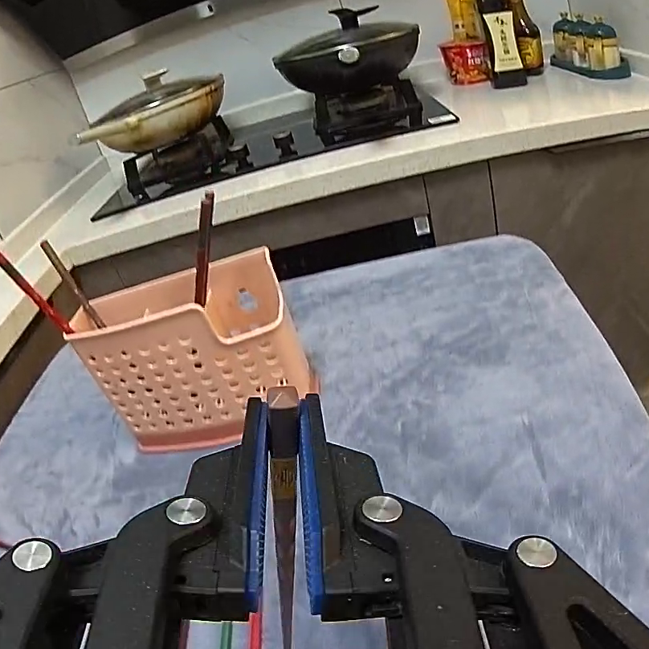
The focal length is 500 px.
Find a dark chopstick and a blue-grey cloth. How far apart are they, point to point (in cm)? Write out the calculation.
Dark chopstick: pixel (208, 202), depth ≈ 34.6 cm
Blue-grey cloth: pixel (493, 409), depth ≈ 36.9 cm
Difference in the image plane ≈ 27.3 cm
Depth difference = 36.9 − 34.6 = 2.3 cm
Total distance = √(difference in the image plane² + depth difference²) = √(27.3² + 2.3²) = 27.4 cm
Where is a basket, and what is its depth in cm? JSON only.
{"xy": [181, 369], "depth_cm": 39.6}
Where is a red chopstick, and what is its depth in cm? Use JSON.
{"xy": [34, 292], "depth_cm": 38.0}
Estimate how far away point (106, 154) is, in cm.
138.6
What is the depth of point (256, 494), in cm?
8.7
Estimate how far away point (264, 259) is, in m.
0.40
